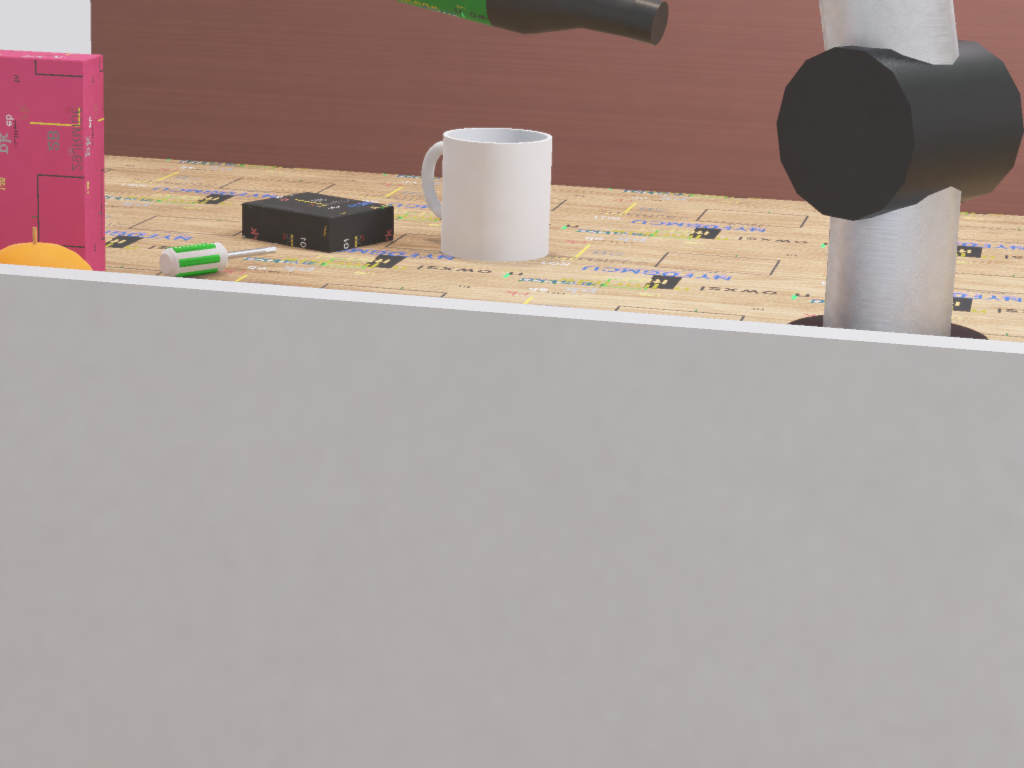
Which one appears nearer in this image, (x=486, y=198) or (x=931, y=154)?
(x=931, y=154)

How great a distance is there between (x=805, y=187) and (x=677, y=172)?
0.754 m

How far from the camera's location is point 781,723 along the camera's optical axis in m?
0.974

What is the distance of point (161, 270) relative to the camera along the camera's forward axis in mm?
1712

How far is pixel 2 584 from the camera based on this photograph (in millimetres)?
1041

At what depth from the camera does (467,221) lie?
5.939ft

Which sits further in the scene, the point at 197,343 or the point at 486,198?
the point at 486,198

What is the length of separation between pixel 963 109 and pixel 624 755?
53.7cm

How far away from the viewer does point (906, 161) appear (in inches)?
52.91

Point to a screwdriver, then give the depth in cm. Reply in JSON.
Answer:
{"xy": [202, 258], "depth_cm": 171.4}

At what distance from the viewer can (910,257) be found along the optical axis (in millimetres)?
1391

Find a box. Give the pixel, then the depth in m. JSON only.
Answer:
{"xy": [318, 222], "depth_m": 1.825}

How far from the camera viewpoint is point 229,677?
1026 millimetres

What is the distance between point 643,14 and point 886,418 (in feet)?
2.294

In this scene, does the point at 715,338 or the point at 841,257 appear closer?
the point at 715,338

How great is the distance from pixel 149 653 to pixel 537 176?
2.771ft

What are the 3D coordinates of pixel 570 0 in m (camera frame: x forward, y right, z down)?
(1.596, 0.040, -0.259)

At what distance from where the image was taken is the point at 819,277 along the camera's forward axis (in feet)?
5.872

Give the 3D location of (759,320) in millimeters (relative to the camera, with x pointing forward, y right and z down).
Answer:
(1635, 171, -44)
